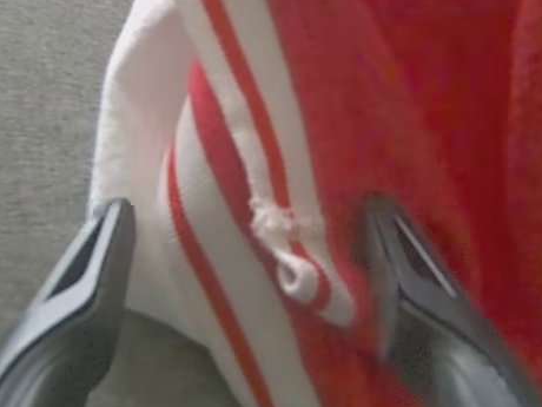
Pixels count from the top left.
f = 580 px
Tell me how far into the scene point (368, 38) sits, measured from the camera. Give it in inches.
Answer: Roughly 4.0 inches.
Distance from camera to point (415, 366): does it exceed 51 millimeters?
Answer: yes
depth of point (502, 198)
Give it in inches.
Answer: That's 4.3 inches.
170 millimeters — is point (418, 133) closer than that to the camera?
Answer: yes
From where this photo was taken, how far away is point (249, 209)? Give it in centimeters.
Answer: Its depth is about 10.2 centimeters.
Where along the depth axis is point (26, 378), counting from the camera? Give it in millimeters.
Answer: Point (26, 378) sits about 72 millimeters away.
